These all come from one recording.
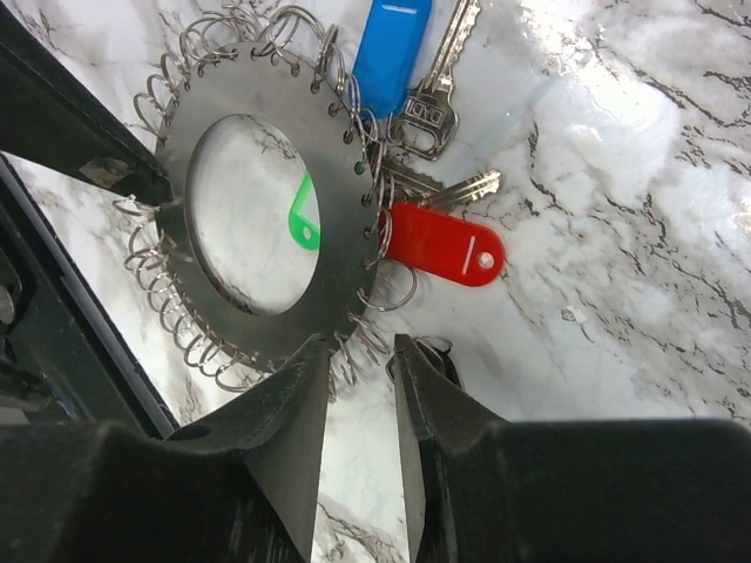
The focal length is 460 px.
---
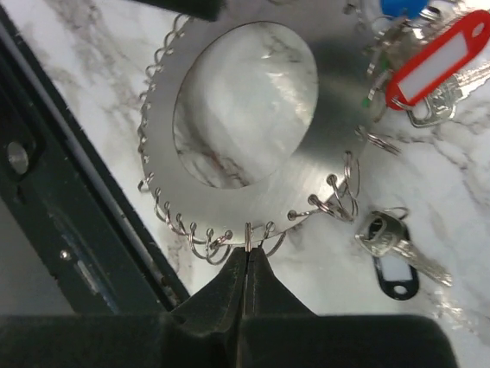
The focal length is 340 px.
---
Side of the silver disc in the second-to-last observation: left.
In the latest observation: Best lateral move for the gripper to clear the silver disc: left.
